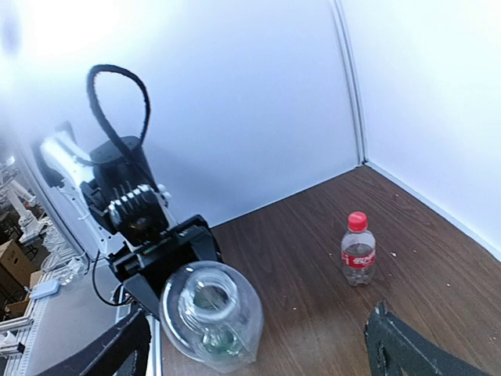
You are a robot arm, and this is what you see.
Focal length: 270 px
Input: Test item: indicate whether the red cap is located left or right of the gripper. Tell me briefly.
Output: Right, as far as I can tell.
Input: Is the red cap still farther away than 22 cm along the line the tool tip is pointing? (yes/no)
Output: yes
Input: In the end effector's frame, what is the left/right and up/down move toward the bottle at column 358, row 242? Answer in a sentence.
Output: It's 17.1 cm to the right and 16.3 cm down in the gripper's frame.
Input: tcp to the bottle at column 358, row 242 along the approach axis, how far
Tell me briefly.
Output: Looks like 27.7 cm.
